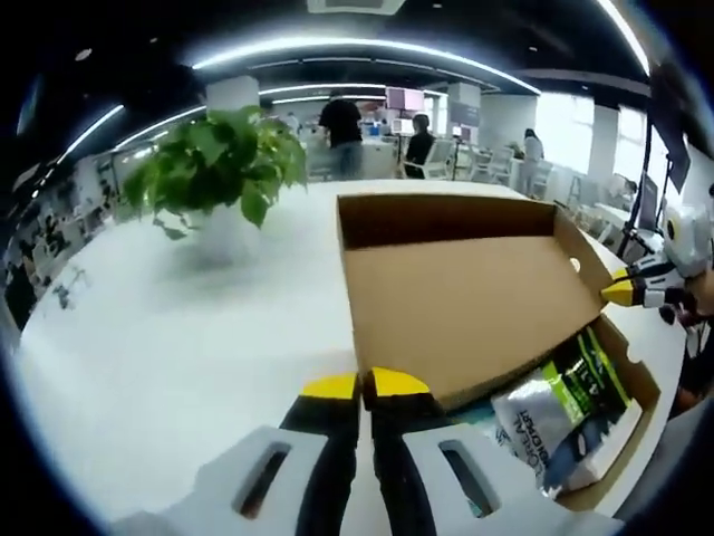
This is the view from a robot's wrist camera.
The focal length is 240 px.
From where this photo was taken, how far away is point (558, 200)?
353.3 cm

From where this photo was taken, how far away is point (242, 374)?
22.6 cm

From where this photo was taken, how far away is point (394, 269)?
19.2 cm

